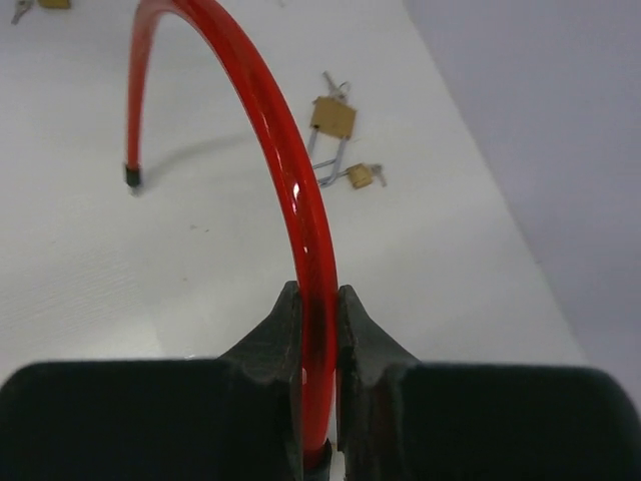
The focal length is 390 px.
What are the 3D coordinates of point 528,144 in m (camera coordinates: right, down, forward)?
(0.270, -0.133, 0.515)

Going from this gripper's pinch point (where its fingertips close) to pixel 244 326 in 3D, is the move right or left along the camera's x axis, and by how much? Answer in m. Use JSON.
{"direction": "left", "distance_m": 0.088}

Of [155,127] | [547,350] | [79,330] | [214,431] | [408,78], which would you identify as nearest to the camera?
[214,431]

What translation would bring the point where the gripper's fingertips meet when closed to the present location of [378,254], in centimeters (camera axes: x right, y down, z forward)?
(7.0, -0.7, 35.7)

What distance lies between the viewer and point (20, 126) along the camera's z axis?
43.1cm

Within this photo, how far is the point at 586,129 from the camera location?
0.442 meters

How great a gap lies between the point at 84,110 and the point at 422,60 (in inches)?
18.85

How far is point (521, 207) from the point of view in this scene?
56.0 cm

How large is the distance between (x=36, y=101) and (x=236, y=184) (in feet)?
0.794

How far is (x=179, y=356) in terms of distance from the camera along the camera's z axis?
0.415 metres

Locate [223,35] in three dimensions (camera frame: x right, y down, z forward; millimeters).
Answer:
(-29, -61, 113)

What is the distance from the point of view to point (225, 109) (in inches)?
19.71

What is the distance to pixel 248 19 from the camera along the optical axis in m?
0.545

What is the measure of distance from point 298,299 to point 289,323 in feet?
0.074

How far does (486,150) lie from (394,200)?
17.4 cm

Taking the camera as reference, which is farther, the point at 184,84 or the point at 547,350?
the point at 547,350

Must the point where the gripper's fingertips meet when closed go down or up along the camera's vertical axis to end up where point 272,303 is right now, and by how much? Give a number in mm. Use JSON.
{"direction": "down", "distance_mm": 49}

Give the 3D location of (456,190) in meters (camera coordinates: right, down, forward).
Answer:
(0.190, -0.078, 0.564)

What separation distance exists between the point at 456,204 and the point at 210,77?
1.230 feet

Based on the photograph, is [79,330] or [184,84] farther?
[184,84]

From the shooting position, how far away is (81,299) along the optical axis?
404mm

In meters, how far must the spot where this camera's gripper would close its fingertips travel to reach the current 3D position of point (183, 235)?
0.339

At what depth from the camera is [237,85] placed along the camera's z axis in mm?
111

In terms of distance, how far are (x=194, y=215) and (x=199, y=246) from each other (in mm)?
37

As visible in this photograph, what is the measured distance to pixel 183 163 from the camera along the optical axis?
0.469 metres

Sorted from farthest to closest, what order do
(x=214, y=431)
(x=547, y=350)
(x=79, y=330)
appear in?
(x=547, y=350)
(x=79, y=330)
(x=214, y=431)

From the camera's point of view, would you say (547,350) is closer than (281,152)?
No
